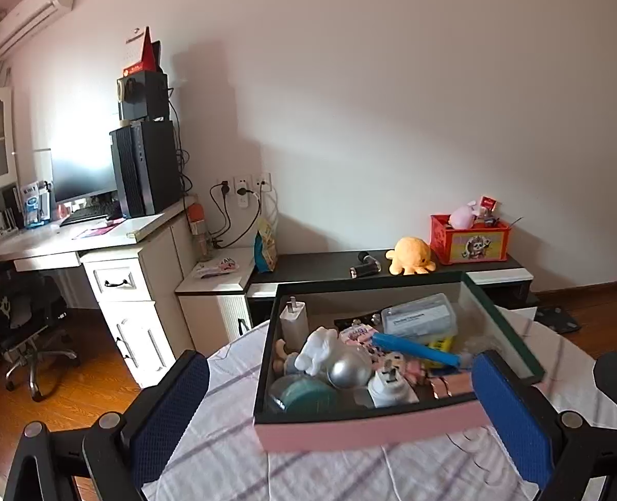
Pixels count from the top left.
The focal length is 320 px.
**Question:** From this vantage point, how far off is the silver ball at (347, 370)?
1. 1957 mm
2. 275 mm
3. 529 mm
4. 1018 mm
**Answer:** 2. 275 mm

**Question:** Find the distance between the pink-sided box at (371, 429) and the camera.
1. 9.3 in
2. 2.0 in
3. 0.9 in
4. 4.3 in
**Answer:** 1. 9.3 in

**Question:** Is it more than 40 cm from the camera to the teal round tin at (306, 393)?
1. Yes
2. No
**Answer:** 2. No

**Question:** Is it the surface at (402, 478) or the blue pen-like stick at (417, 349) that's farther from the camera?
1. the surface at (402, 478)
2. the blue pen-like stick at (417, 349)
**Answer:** 2. the blue pen-like stick at (417, 349)

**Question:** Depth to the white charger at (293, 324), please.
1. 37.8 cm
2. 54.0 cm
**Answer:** 1. 37.8 cm

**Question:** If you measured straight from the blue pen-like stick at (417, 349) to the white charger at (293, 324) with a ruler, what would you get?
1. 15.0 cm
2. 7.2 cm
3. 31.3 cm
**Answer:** 1. 15.0 cm

